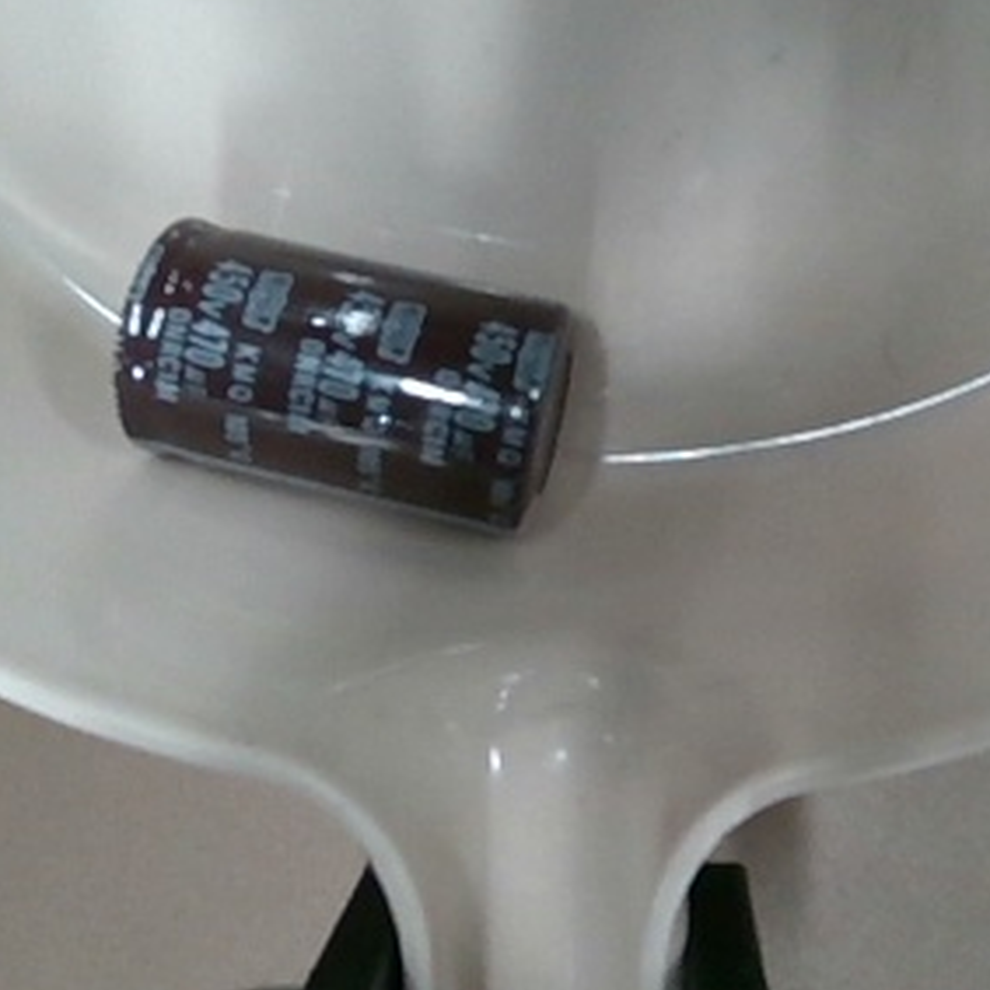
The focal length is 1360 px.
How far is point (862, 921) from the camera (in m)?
0.209
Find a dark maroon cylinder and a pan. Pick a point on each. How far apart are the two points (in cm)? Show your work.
Dark maroon cylinder: at (348, 379), depth ≈ 16.9 cm
Pan: at (732, 5), depth ≈ 17.4 cm
Offset in the image plane ≈ 6.8 cm
Depth offset = 17.4 − 16.9 = 0.5 cm
Total distance = √(offset in the image plane² + depth offset²) = √(6.8² + 0.5²) = 6.8 cm
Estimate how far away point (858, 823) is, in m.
0.204
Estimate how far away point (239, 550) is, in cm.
17.1
